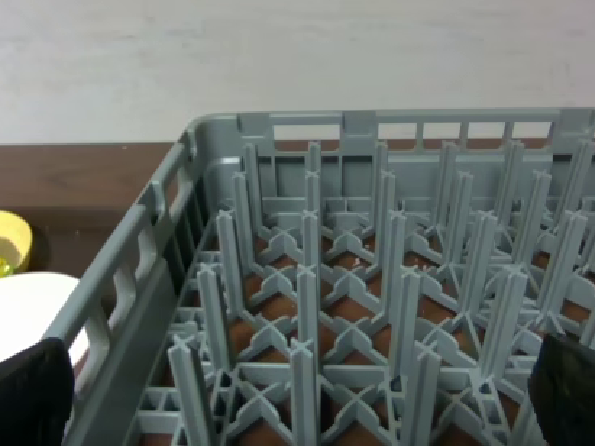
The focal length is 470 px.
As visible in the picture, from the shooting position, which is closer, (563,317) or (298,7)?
(563,317)

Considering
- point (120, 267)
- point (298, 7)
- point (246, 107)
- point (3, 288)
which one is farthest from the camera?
point (246, 107)

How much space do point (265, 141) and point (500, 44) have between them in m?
0.318

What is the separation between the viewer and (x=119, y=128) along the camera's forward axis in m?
0.624

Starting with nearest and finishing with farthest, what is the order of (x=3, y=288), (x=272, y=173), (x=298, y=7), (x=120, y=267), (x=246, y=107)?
(x=120, y=267) → (x=3, y=288) → (x=272, y=173) → (x=298, y=7) → (x=246, y=107)

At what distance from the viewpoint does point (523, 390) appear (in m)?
0.279

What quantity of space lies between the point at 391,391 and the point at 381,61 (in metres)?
0.411

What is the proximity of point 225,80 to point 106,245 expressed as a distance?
38.0cm

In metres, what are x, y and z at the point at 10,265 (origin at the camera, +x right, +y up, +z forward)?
(-0.229, -0.034, 0.372)

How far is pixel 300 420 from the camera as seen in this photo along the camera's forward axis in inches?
8.94

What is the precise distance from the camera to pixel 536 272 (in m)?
0.360

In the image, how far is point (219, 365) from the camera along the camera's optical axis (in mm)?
287

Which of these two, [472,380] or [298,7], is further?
[298,7]

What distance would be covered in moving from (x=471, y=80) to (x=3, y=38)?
581mm

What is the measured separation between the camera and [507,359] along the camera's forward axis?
0.274 metres

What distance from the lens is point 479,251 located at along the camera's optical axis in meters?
0.300

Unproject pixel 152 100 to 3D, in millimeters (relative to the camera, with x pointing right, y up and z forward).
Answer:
(-187, 159, 601)

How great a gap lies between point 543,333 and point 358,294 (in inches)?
4.97

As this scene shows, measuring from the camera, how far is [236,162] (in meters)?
0.441

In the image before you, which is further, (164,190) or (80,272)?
(80,272)

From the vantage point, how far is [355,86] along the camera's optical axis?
57.8 cm

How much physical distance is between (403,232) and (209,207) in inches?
8.30

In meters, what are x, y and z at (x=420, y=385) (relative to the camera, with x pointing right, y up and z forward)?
(0.055, -0.073, 0.213)
